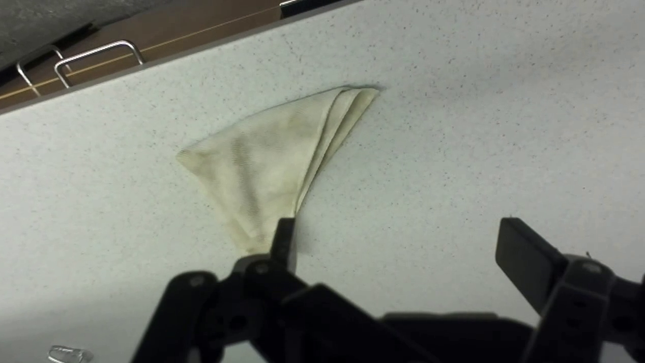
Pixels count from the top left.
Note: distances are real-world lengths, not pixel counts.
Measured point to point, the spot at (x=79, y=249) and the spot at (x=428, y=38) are 47.9 cm apart.
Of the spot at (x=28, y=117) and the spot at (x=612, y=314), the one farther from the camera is the spot at (x=28, y=117).
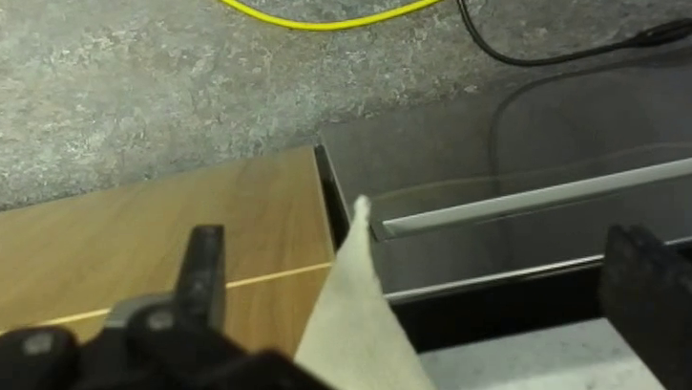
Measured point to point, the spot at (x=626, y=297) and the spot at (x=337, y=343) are 6.6 cm apart.
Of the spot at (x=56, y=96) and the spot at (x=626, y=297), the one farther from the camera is the spot at (x=56, y=96).
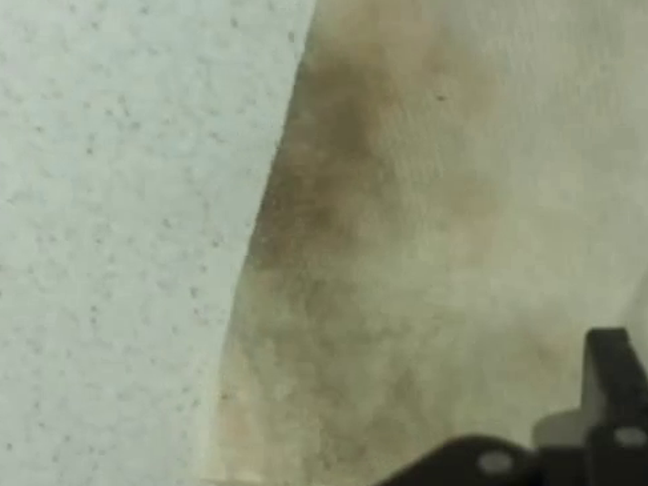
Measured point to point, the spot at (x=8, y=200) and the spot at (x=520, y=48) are 14.7 cm apart.
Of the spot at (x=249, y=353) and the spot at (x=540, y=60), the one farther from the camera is the spot at (x=249, y=353).
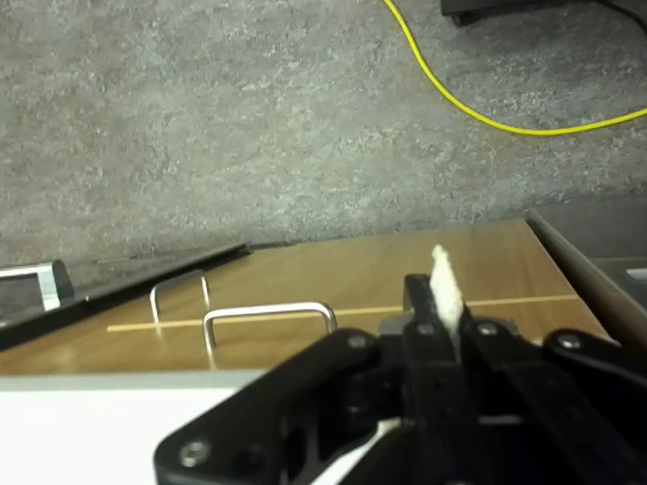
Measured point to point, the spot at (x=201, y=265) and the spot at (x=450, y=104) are 61.8 cm apart.
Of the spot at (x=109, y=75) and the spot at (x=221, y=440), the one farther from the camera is the spot at (x=109, y=75).
